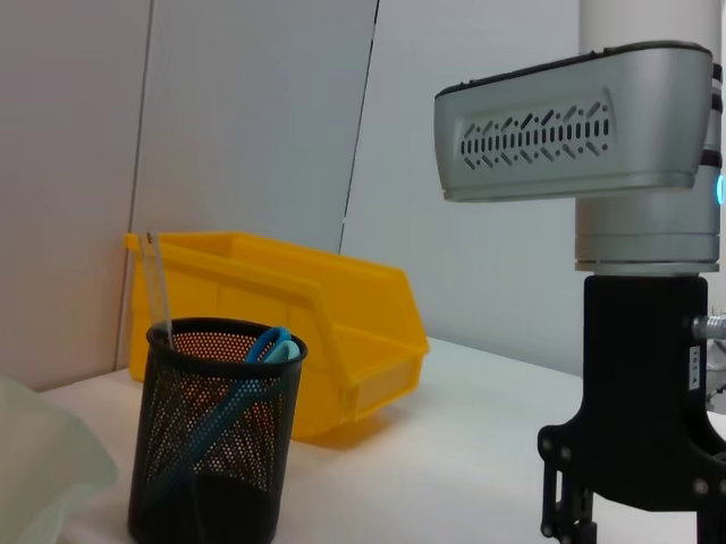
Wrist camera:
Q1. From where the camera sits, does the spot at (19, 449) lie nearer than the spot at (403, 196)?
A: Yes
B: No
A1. A

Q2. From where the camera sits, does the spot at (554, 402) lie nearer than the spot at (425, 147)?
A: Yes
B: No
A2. A

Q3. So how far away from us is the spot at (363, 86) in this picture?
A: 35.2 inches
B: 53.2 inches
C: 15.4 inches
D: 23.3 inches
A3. A

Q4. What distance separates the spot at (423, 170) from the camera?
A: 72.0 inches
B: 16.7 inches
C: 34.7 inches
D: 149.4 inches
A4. C

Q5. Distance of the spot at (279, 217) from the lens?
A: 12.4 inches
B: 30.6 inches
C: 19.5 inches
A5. B

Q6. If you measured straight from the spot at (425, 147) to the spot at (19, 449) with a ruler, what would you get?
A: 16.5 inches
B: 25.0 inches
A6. B

